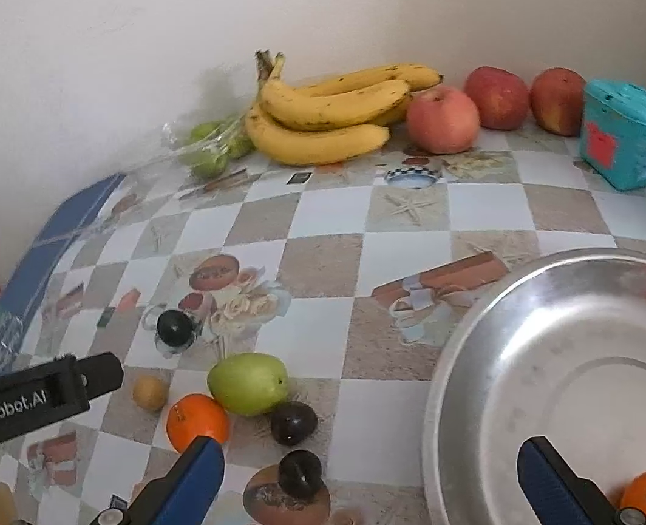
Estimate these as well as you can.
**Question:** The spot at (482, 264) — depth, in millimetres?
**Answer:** 242 millimetres.

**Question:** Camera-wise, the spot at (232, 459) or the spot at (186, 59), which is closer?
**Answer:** The spot at (232, 459).

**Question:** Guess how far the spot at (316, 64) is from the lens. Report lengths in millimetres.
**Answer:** 444 millimetres.

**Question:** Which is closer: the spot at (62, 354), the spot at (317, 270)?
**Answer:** The spot at (317, 270).

